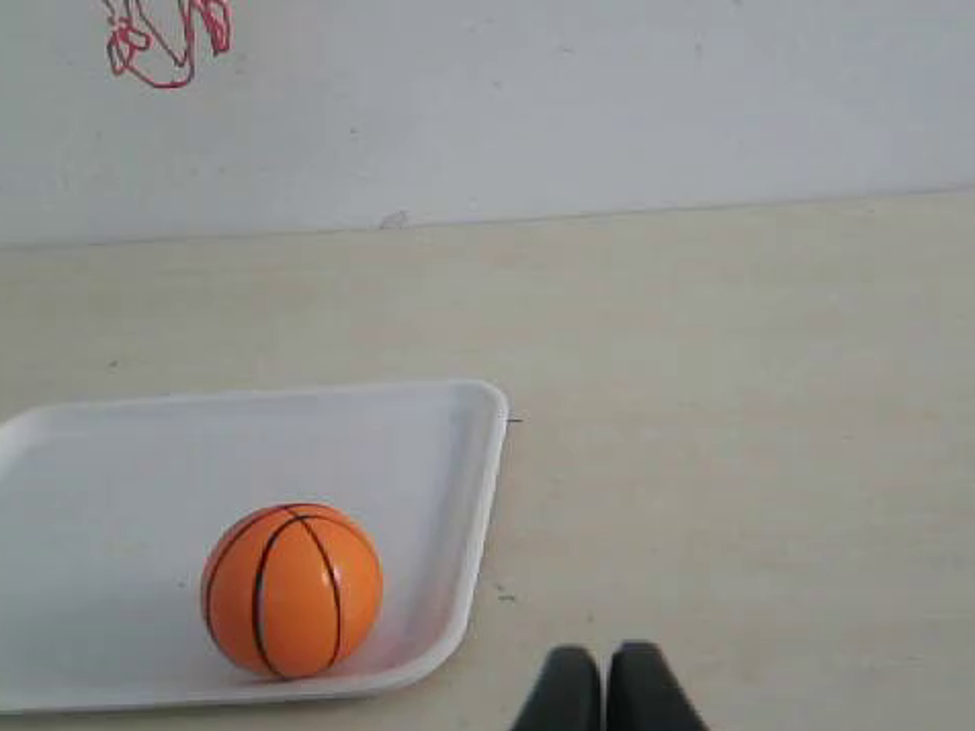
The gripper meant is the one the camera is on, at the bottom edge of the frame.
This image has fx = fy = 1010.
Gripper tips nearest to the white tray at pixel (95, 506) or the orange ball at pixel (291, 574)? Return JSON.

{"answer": "orange ball"}

